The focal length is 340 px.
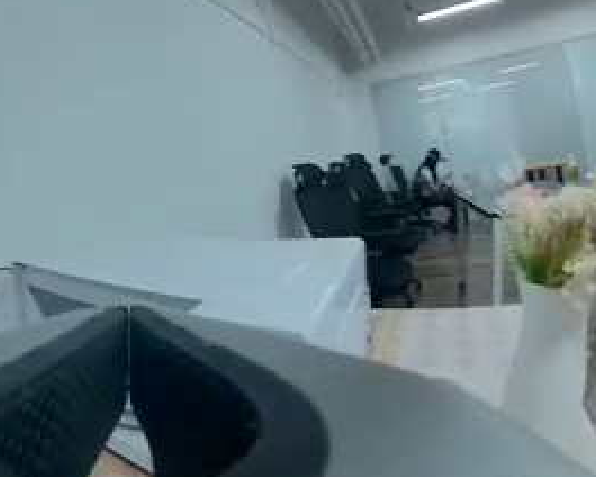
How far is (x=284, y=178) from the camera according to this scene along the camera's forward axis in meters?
2.483

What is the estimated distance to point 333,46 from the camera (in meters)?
4.637

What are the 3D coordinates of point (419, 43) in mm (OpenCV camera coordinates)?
(1988, -2646, 4840)

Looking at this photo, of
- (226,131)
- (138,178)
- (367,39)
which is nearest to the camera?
(138,178)

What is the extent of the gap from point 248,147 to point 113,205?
1097 mm

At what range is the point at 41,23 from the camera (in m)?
0.657

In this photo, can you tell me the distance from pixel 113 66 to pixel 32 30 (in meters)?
0.339

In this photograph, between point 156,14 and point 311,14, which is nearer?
point 156,14

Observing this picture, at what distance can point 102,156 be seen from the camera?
94.1 centimetres

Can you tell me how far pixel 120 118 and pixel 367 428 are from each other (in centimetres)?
119.1

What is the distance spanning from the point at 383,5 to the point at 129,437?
5923 millimetres

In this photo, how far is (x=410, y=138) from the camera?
5.370 m

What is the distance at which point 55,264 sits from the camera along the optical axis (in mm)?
394

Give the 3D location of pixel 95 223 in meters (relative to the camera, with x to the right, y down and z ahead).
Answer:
(-0.608, -0.021, 0.935)

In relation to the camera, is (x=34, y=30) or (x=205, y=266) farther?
(x=34, y=30)

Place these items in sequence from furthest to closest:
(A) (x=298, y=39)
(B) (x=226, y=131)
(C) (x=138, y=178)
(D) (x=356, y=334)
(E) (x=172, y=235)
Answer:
(A) (x=298, y=39) > (B) (x=226, y=131) > (E) (x=172, y=235) > (C) (x=138, y=178) > (D) (x=356, y=334)

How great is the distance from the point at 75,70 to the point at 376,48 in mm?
4912

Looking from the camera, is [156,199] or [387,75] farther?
[387,75]

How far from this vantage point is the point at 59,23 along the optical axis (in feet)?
2.355

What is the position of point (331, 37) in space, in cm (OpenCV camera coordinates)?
(68.0, -276.7, 460.8)

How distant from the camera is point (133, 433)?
0.392 meters

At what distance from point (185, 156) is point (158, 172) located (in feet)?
0.657

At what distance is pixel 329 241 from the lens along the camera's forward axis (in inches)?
20.38
